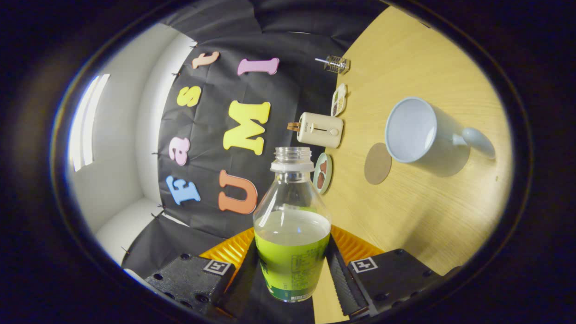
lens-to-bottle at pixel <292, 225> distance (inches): 3.6
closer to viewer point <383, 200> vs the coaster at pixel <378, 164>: point <383, 200>
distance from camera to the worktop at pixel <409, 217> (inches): 6.2
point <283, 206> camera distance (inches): 3.9
